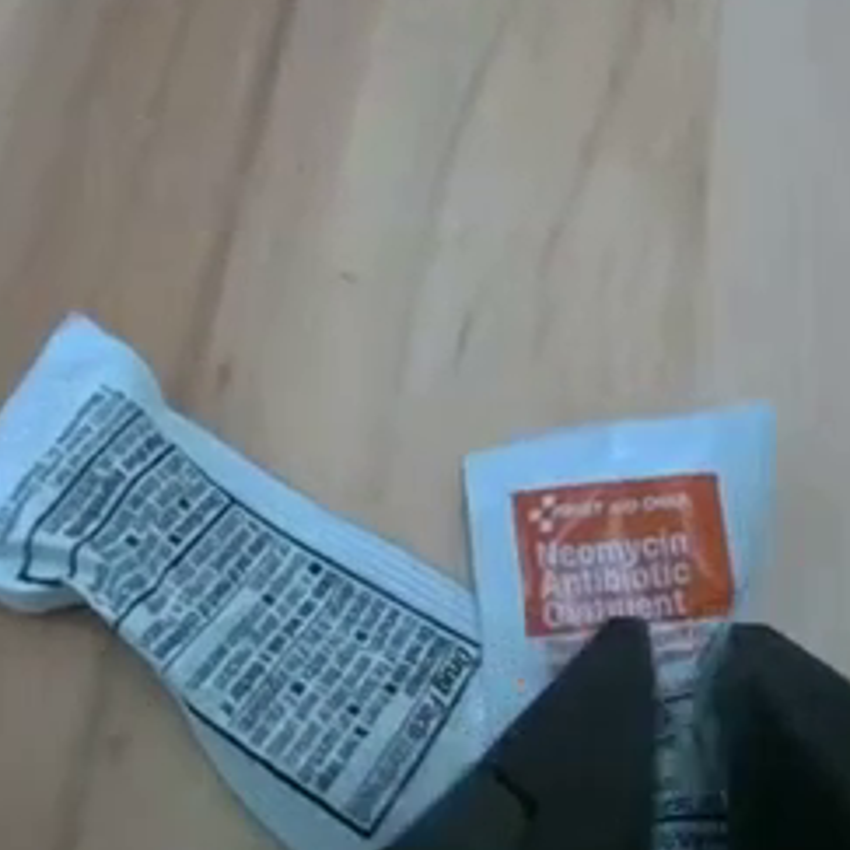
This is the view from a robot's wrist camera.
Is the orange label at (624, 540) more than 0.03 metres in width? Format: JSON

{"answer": false}

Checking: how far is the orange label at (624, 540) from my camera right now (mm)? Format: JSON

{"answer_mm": 112}

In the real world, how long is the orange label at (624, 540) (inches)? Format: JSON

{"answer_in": 0.8}

